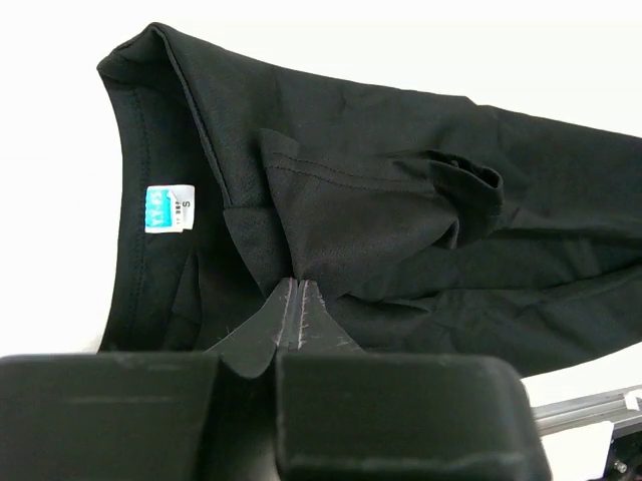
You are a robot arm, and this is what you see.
**Tell me the distance from the viewpoint to the spot at pixel (639,371).**
46.8cm

**Tell me the distance from the viewpoint to the small pale label @ (167,208).**
20.8cm

**Tell me the distance from the viewpoint to the spot at pixel (558,343).**
34.3cm

**Tell me the distance from the viewpoint to the spot at pixel (496,239).**
31.4cm

**Tell me the distance from the viewpoint to the spot at pixel (138,135).**
20.0cm

**Tell me the distance from the viewpoint to the spot at pixel (478,18).**
28.2cm

**Tell me which of the spot at pixel (439,283) and the spot at pixel (586,169) is more distant from the lens.**
The spot at pixel (586,169)

**How far apart, point to point, are the small pale label @ (167,208) and the spot at pixel (478,18)?**
25.6cm

